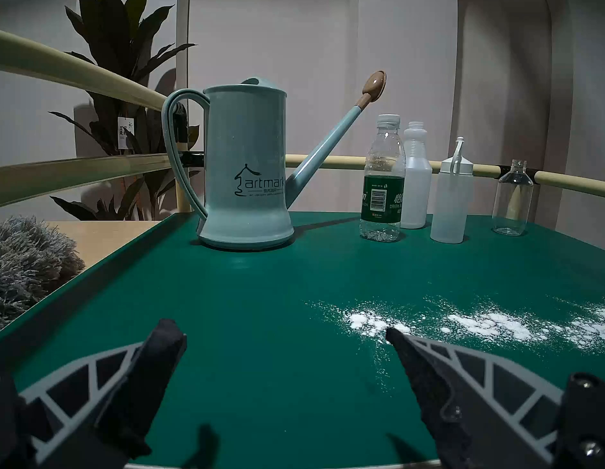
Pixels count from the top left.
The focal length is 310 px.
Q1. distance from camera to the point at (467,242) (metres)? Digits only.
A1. 0.49

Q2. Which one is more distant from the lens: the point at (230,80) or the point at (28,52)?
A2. point at (230,80)

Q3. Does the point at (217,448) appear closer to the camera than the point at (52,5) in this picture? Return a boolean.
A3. true

